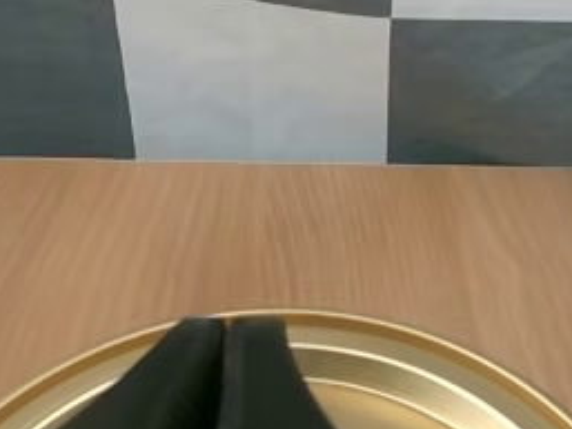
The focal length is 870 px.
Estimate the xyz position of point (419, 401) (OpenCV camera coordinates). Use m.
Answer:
(0.036, 0.049, 0.234)

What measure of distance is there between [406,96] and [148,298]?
0.179 m

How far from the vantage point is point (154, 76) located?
0.491 meters

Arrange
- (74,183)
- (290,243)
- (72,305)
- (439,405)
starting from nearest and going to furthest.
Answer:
(439,405) < (72,305) < (290,243) < (74,183)

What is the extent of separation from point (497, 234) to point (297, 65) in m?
0.141

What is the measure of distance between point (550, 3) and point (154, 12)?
0.695ft

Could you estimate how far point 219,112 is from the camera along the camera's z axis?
0.489 m

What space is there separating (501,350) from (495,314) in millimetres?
20

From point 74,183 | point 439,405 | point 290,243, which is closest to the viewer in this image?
point 439,405

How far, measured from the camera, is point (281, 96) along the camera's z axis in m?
0.473

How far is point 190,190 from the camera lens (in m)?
0.445

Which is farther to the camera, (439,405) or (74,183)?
(74,183)

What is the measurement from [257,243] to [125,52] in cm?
15.2

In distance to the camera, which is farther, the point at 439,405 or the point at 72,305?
the point at 72,305

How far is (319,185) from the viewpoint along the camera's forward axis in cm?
44.8

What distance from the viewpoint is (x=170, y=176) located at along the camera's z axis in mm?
455

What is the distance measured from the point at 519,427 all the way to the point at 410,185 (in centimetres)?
23.8

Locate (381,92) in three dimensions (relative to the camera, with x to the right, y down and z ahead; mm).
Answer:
(52, -66, 461)

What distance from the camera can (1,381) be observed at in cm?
33.8

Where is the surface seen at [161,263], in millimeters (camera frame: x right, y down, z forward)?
(-56, 21, 396)

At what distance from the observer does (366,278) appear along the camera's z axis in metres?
0.386

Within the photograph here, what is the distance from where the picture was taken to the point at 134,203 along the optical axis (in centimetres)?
43.5

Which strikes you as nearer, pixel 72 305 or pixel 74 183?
pixel 72 305
